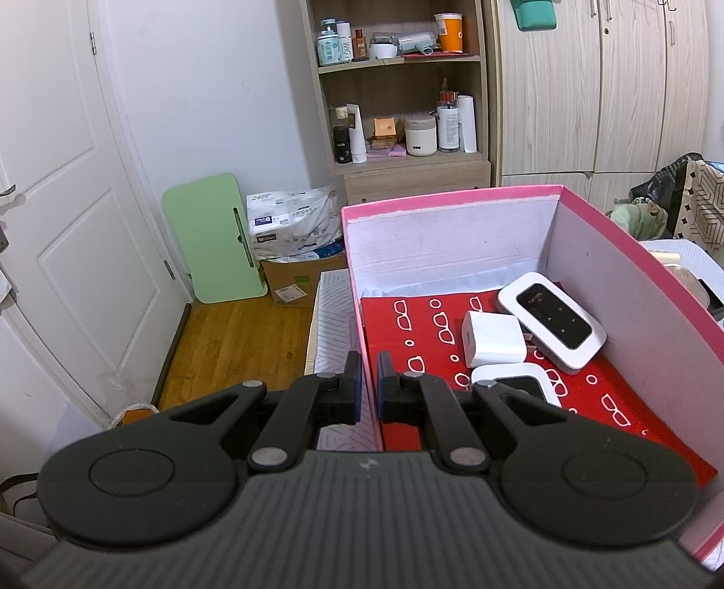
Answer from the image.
Q: For the spot at 585,26 and the spot at 461,282, whose distance to the camera is larger?
A: the spot at 585,26
Q: How much farther off is the spot at 272,61 than the spot at 400,393 (cm)?
A: about 89.8 cm
Q: Tell me which of the spot at 151,363 and the spot at 168,253 sits nearer to the lens.
A: the spot at 151,363
Q: distance from camera to the spot at 580,322 (cm)?
A: about 24.2 cm
